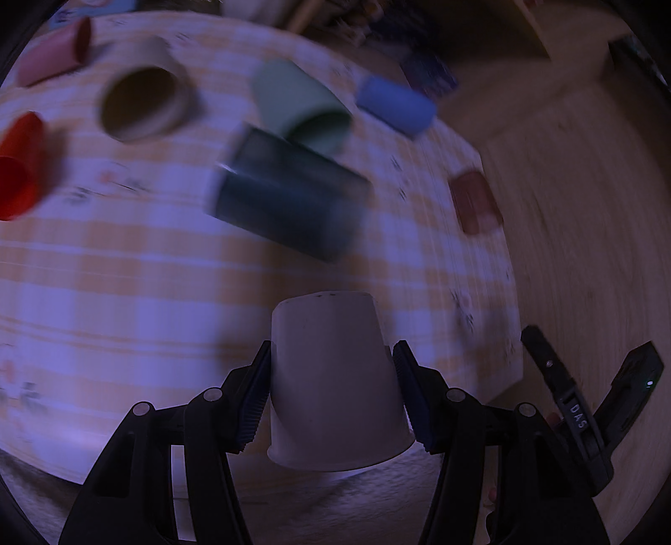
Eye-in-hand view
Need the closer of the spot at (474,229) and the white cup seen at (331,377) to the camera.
The white cup seen at (331,377).
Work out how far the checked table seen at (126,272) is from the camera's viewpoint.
12.6cm.
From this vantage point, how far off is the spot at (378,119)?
32.5cm.
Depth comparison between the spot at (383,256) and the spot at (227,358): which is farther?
The spot at (383,256).
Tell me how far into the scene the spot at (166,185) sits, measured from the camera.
15.2cm.
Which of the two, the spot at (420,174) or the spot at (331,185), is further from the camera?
The spot at (420,174).
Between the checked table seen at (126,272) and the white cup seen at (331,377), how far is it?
14.4cm.
